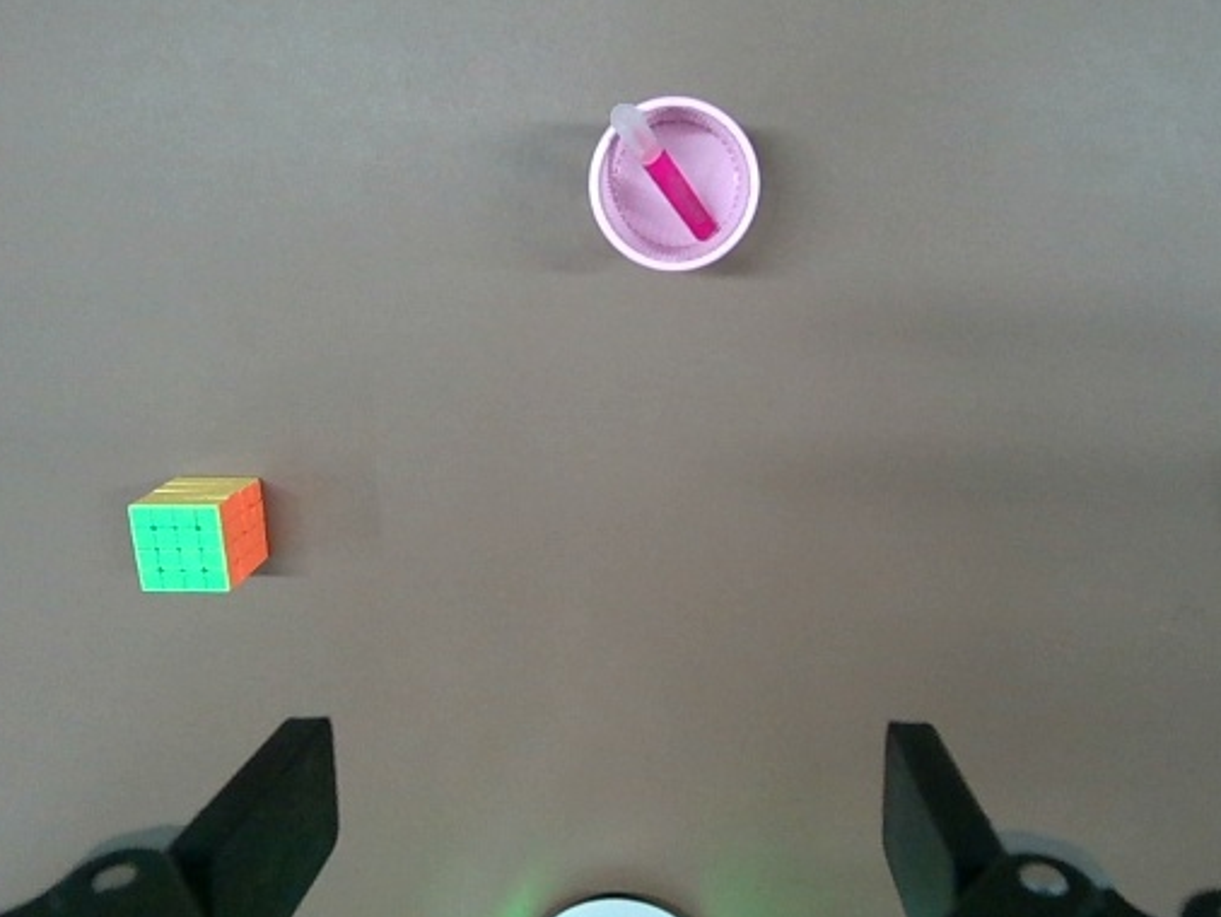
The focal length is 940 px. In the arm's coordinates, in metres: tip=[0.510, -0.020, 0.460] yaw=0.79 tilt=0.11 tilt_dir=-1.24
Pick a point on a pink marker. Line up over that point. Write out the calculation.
Pink marker: pixel (631, 126)
Going straight down, the gripper lands at: (685, 391)
Offset right in the picture ~ -0.021 m
Offset up in the picture ~ 0.154 m
Picture right, in the arm's axes = (cos(yaw), sin(yaw)) = (cos(0.79), sin(0.79)) = (0.704, 0.710)
Picture up, in the arm's axes = (-sin(yaw), cos(yaw)) = (-0.710, 0.704)
Move = offset right * picture right + offset up * picture up = -0.021 * (0.704, 0.710) + 0.154 * (-0.710, 0.704) = (-0.124, 0.094) m
New position = tip + move = (0.510, -0.020) + (-0.124, 0.094) = (0.386, 0.074) m
Length of the move = sqrt((-0.124)**2 + 0.094**2) = 0.156 m
Lined up before the move (within 0.02 m)? 0.156 >= 0.02, so no
